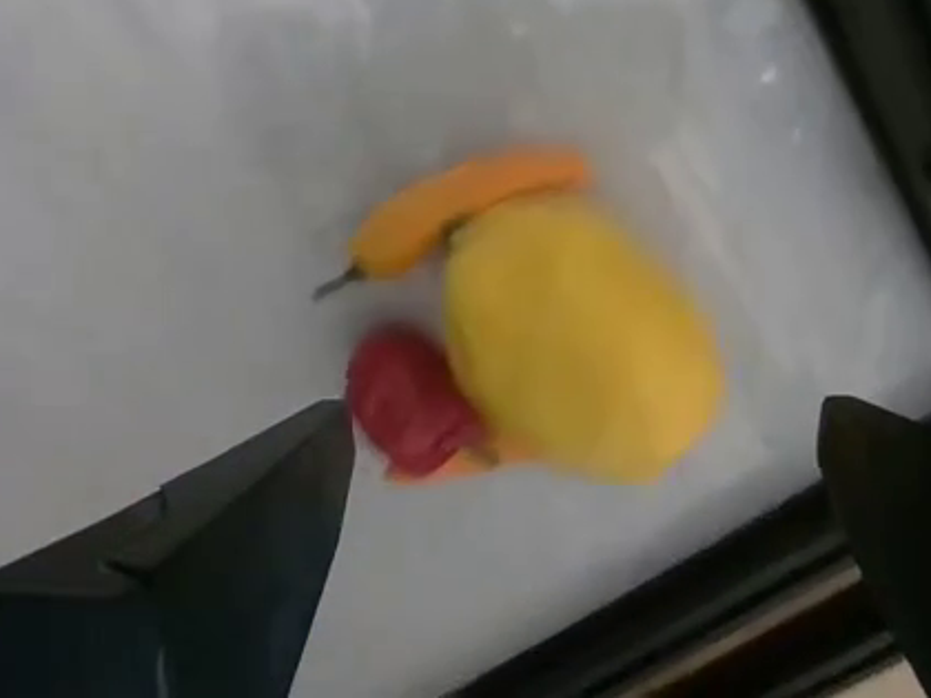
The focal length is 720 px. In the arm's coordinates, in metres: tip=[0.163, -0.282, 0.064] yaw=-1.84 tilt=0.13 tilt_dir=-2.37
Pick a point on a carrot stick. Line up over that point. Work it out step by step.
Carrot stick: pixel (464, 198)
Going straight down, the gripper lands at: (547, 326)
Offset right in the image ≈ -0.015 m
Offset up in the image ≈ 0.019 m
Image right, in the arm's axes = (cos(yaw), sin(yaw)) = (cos(-1.84), sin(-1.84)) = (-0.266, -0.964)
Image up, in the arm's axes = (-sin(yaw), cos(yaw)) = (0.964, -0.266)
Move = offset right × image right + offset up × image up = -0.015 × (-0.266, -0.964) + 0.019 × (0.964, -0.266) = (0.022, 0.009) m
Goal = tip + move = (0.163, -0.282) + (0.022, 0.009) = (0.185, -0.273) m
Length of the move = √(0.022² + 0.009²) = 0.024 m
Lined up already (within 0.02 m)? 0.024 ≥ 0.02, so no
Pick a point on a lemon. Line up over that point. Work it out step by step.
Lemon: pixel (577, 340)
Going straight down, the gripper lands at: (547, 326)
Offset right in the image ≈ 0.006 m
Offset up in the image ≈ -0.003 m
Image right, in the arm's axes = (cos(yaw), sin(yaw)) = (cos(-1.84), sin(-1.84)) = (-0.266, -0.964)
Image up, in the arm's axes = (-sin(yaw), cos(yaw)) = (0.964, -0.266)
Move = offset right × image right + offset up × image up = 0.006 × (-0.266, -0.964) + (-0.003) × (0.964, -0.266) = (-0.004, -0.005) m
Goal = tip + move = (0.163, -0.282) + (-0.004, -0.005) = (0.159, -0.287) m
Length of the move = √((-0.004)² + (-0.005)²) = 0.006 m
Lined up already (within 0.02 m)? 0.006 < 0.02, so yes
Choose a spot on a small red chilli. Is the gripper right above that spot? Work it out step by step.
Small red chilli: pixel (411, 399)
Going straight down, the gripper lands at: (547, 326)
Offset right in the image ≈ -0.028 m
Offset up in the image ≈ -0.031 m
Image right, in the arm's axes = (cos(yaw), sin(yaw)) = (cos(-1.84), sin(-1.84)) = (-0.266, -0.964)
Image up, in the arm's axes = (-sin(yaw), cos(yaw)) = (0.964, -0.266)
Move = offset right × image right + offset up × image up = -0.028 × (-0.266, -0.964) + (-0.031) × (0.964, -0.266) = (-0.022, 0.035) m
Goal = tip + move = (0.163, -0.282) + (-0.022, 0.035) = (0.141, -0.247) m
Length of the move = √((-0.022)² + 0.035²) = 0.041 m
Lined up (within 0.02 m)? 0.041 ≥ 0.02, so no
